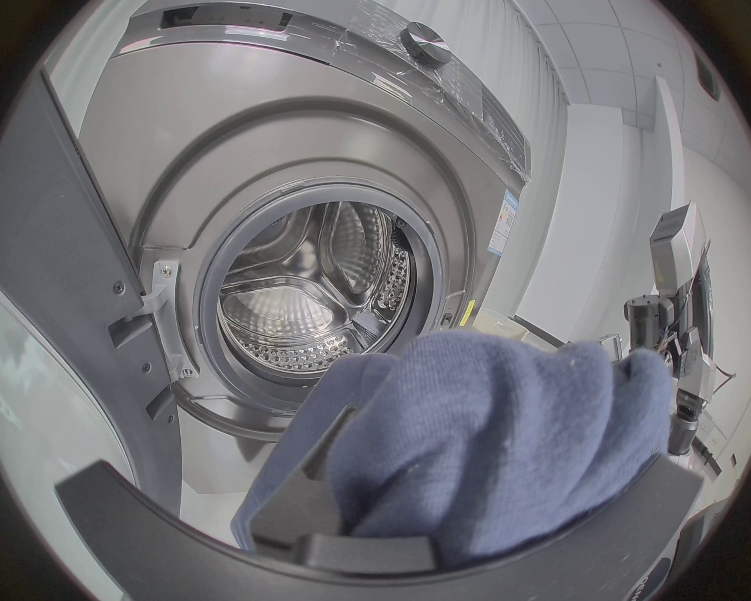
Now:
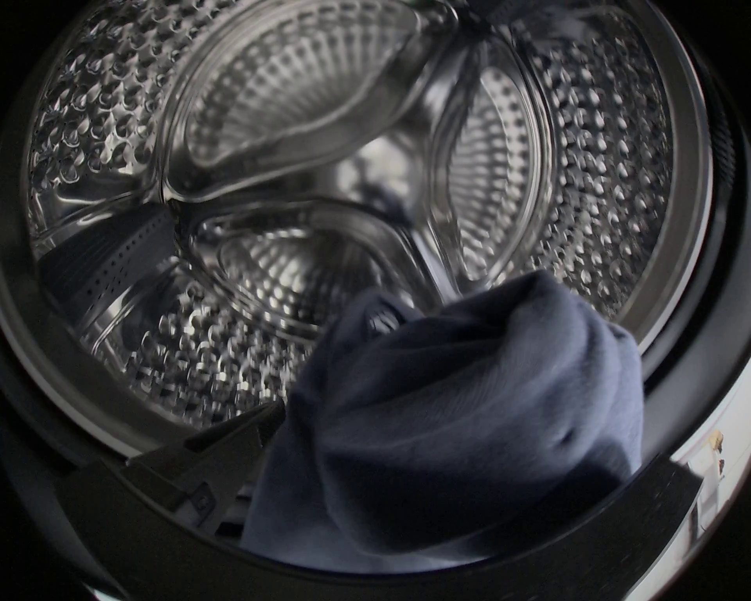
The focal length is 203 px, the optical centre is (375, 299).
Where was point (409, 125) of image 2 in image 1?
[309, 239]
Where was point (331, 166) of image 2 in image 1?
[280, 260]
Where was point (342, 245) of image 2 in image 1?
[289, 291]
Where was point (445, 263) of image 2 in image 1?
[340, 290]
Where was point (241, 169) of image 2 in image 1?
[238, 264]
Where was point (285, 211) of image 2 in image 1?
[262, 281]
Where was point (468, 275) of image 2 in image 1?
[356, 292]
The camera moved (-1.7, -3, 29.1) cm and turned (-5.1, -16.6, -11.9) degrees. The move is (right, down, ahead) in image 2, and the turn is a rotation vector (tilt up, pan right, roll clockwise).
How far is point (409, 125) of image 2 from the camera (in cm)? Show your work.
In image 1: (309, 239)
Lens distortion: too large to triangulate
Depth: about 15.1 cm
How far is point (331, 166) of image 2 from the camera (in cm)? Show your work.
In image 1: (280, 260)
Lens distortion: too large to triangulate
Depth: about 17.2 cm
